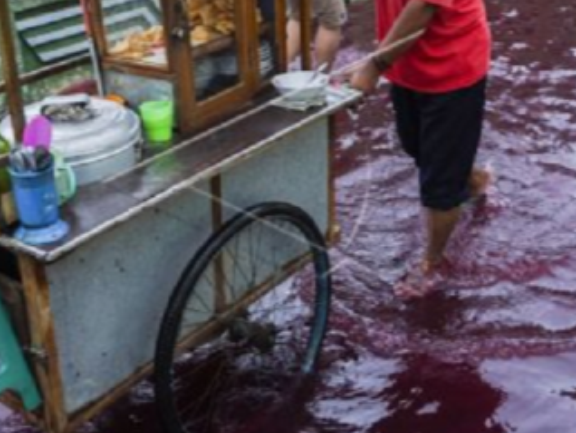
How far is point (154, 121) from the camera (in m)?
2.789
